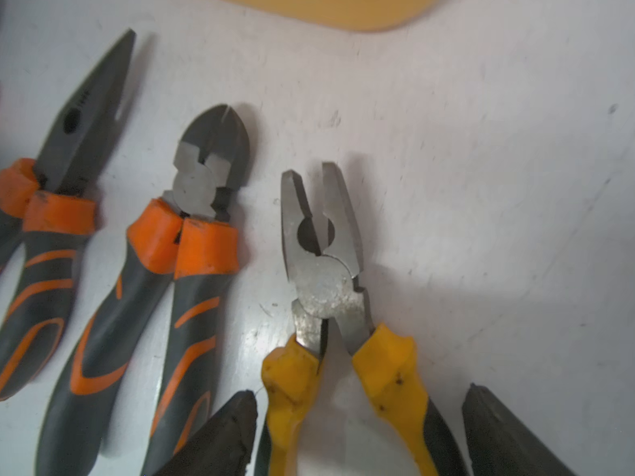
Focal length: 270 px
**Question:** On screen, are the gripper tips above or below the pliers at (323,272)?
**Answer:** In the photo, the gripper tips are below the pliers at (323,272).

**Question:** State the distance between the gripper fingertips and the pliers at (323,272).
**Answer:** The separation between the fingertips and the pliers at (323,272) measures 4.1 centimeters.

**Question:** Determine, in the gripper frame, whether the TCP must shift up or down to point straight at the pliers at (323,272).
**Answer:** In the gripper's frame, the vertical direction toward the pliers at (323,272) is up.

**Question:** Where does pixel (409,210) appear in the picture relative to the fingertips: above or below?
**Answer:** In the picture, pixel (409,210) is above the fingertips.

